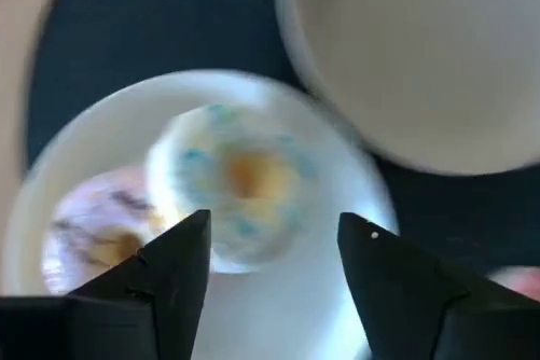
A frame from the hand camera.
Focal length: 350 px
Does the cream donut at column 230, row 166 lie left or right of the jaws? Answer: Left
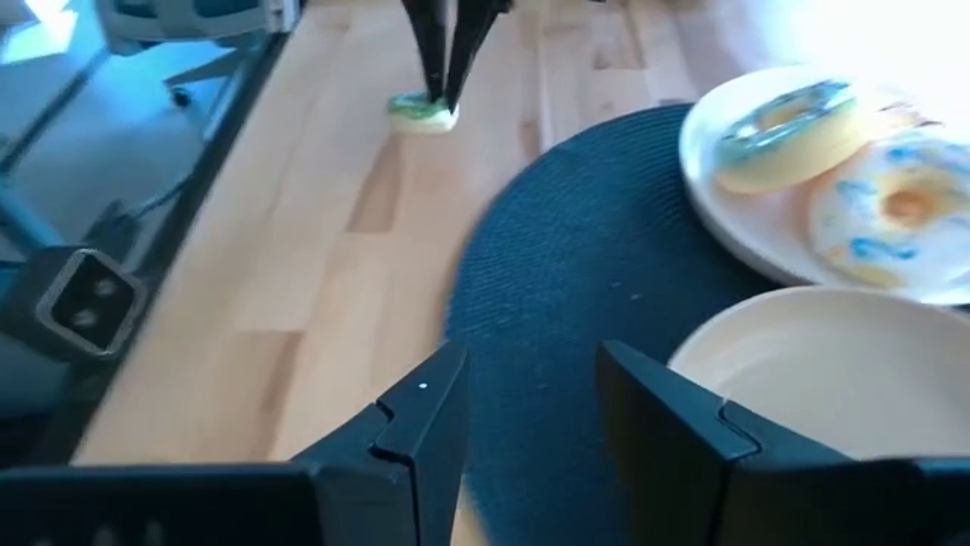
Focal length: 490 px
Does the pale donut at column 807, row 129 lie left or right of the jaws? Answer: Right
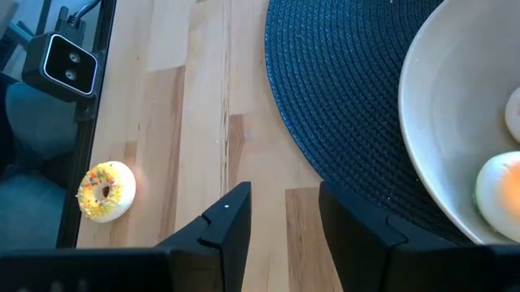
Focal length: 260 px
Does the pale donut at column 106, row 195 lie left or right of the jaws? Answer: Left
